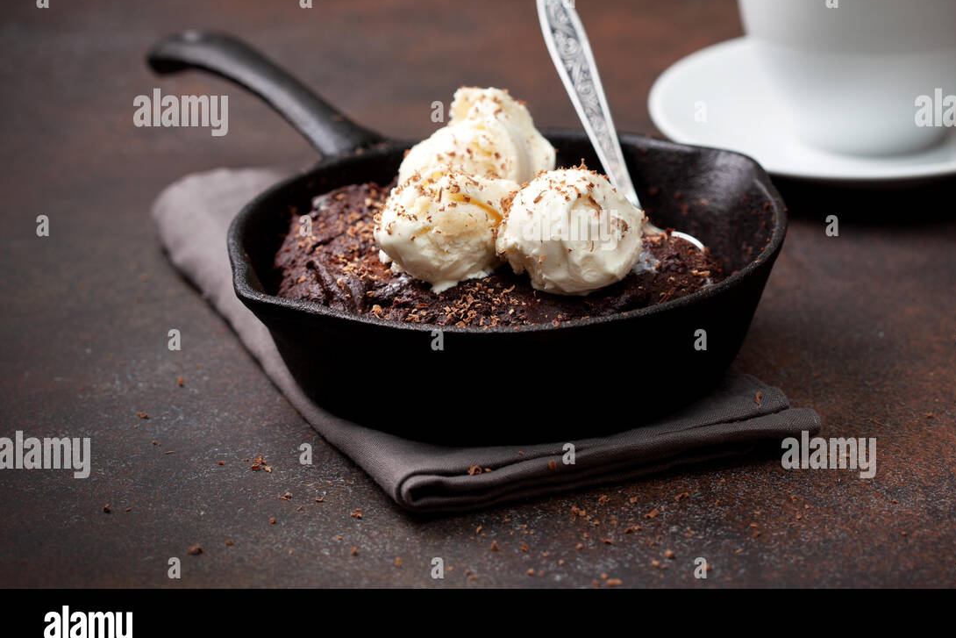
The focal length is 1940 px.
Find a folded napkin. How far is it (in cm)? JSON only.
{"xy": [453, 465], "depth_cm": 52.0}
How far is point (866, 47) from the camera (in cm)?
66.1
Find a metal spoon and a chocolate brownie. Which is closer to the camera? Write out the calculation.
Metal spoon: at (588, 92), depth ≈ 60.9 cm
Chocolate brownie: at (489, 300), depth ≈ 53.7 cm
Depths: 53.7 < 60.9
Closer: chocolate brownie
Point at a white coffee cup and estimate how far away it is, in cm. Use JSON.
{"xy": [870, 25], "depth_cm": 65.5}
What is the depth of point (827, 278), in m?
0.639
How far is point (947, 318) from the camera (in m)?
0.610
